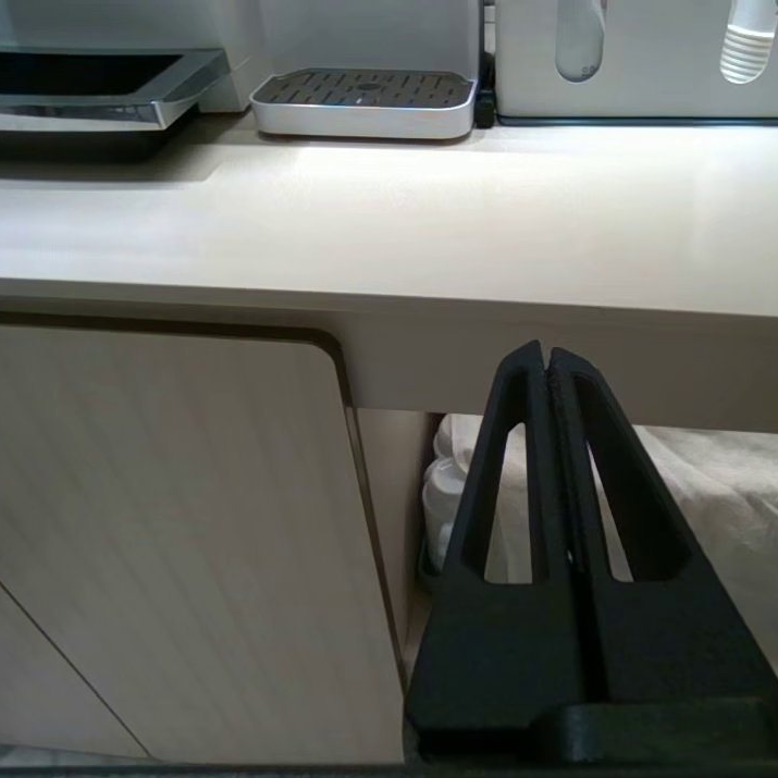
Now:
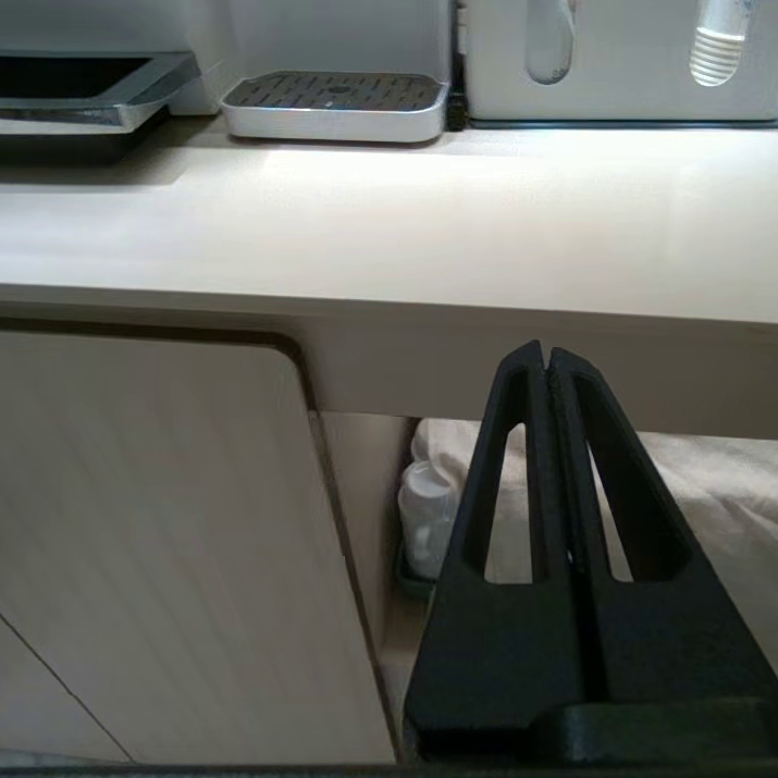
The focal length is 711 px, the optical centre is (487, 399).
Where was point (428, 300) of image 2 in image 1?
[471, 297]
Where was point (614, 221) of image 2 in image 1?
[650, 218]
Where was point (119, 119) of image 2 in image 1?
[153, 115]
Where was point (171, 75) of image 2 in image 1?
[202, 72]
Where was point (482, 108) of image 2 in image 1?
[511, 105]
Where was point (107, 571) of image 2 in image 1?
[135, 568]
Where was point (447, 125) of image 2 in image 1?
[476, 122]
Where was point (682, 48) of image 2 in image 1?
[713, 46]
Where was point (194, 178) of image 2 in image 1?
[225, 175]
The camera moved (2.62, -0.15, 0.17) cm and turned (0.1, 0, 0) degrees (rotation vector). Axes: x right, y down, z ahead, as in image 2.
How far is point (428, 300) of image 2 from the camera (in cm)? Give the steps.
Same point in image 1: (471, 297)
Lens distortion: small
With the camera's turn undone = (471, 297) rotated by (-0.1, 0, 0) degrees = (471, 298)
Parallax in x = 471 − 428 = 43 px
Pixels from centre = 471 − 487 = -16 px
Depth = (focal length × move right − pixels from centre × move ahead) / parallax = (711 × 2.62 − (-16) × 0.17) / 43 = (1862.82 − (-2.72)) / 43 = 1865.54 / 43 = 43.4 cm
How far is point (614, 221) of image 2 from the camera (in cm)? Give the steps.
Same point in image 1: (650, 218)
Lens distortion: small
With the camera's turn undone = (650, 218) rotated by (-0.1, 0, 0) degrees = (650, 219)
Parallax in x = 650 − 614 = 36 px
Pixels from centre = 650 − 487 = 163 px
Depth = (focal length × move right − pixels from centre × move ahead) / parallax = (711 × 2.62 − 163 × 0.17) / 36 = (1862.82 − 27.71) / 36 = 1835.11 / 36 = 51.0 cm
